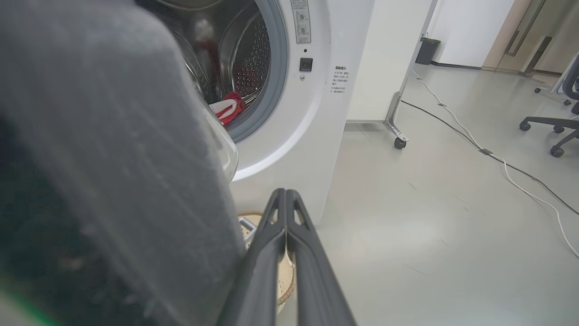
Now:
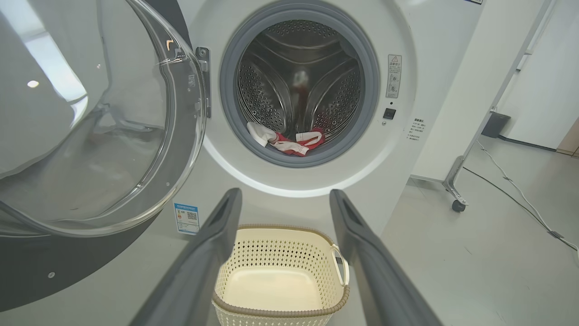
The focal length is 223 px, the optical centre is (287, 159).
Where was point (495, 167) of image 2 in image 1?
[430, 94]
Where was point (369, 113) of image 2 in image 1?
[282, 67]
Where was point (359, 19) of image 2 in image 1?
out of view
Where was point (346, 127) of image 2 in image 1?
[260, 88]
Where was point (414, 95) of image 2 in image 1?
[330, 36]
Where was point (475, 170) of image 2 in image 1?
[413, 102]
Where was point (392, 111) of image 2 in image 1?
[309, 61]
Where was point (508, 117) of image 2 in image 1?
[438, 42]
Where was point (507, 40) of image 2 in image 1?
out of view
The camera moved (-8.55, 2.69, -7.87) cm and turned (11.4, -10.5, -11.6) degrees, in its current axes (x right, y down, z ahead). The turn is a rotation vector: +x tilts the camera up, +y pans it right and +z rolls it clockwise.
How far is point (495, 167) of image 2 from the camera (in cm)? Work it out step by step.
Match in image 1: (430, 94)
Lens distortion: too large to triangulate
Depth ≈ 163.5 cm
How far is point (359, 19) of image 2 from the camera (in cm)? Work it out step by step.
Match in image 1: out of view, so can't triangulate
Depth ≈ 37.0 cm
